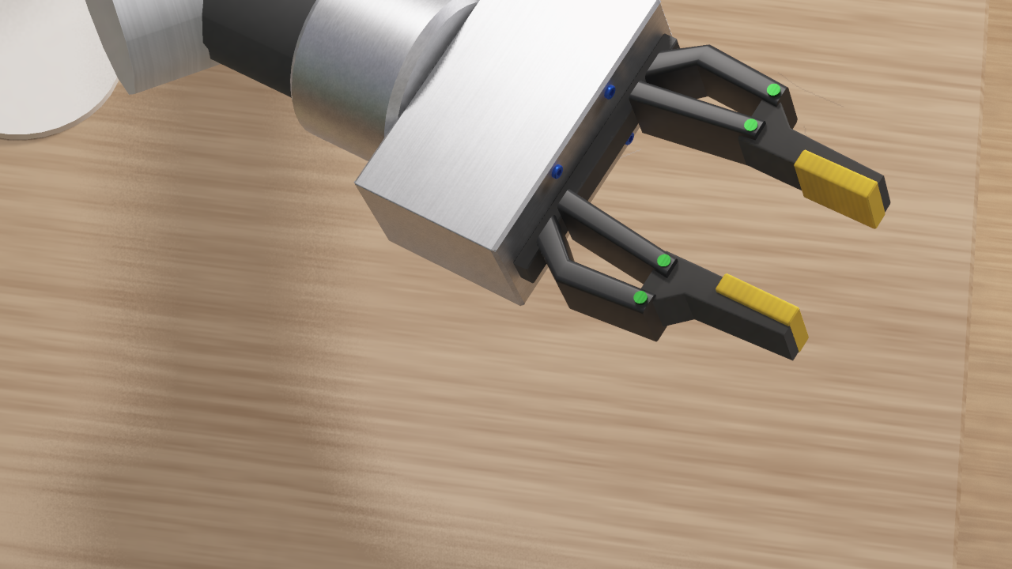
[INFO] the surface at (178,512) observed depth: 1.19 m
[INFO] the surface at (723,563) observed depth: 1.18 m
[INFO] the surface at (949,252) observed depth: 1.27 m
[INFO] the surface at (261,77) observed depth: 1.01 m
[INFO] the surface at (131,443) observed depth: 1.21 m
[INFO] the surface at (462,433) observed depth: 1.21 m
